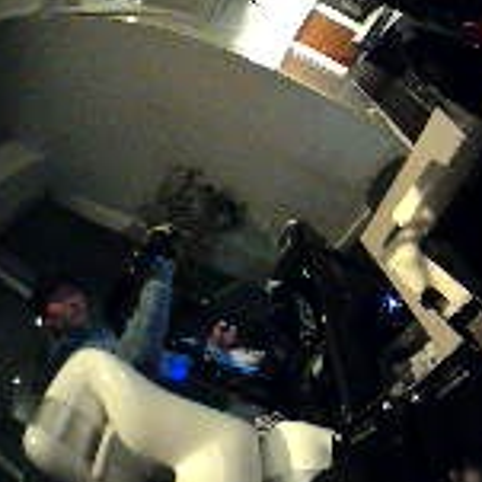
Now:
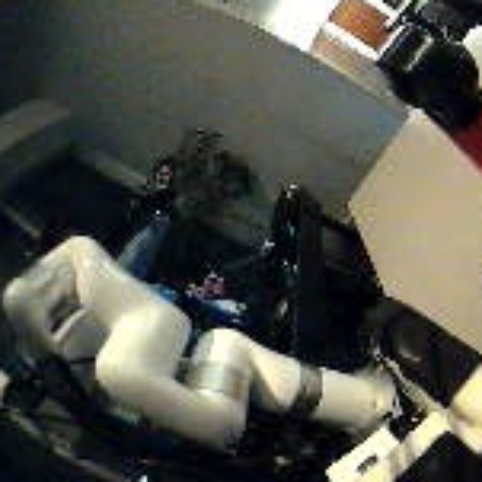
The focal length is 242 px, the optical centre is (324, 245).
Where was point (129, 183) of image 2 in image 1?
[109, 224]
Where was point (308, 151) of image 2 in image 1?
[295, 177]
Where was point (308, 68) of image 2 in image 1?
[284, 92]
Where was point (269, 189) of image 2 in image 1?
[258, 219]
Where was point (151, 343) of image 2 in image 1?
[234, 480]
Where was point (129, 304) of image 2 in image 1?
[193, 440]
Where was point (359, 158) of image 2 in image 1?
[348, 181]
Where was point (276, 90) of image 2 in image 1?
[257, 117]
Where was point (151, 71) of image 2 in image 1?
[124, 106]
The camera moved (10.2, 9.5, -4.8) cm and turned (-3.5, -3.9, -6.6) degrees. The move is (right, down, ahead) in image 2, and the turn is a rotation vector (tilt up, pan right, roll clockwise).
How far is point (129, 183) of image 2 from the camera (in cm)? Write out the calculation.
In image 1: (109, 224)
Lens distortion: too large to triangulate
Depth ~ 215.7 cm
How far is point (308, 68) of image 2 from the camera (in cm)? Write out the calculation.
In image 1: (284, 92)
Lens distortion: too large to triangulate
Depth ~ 147.2 cm
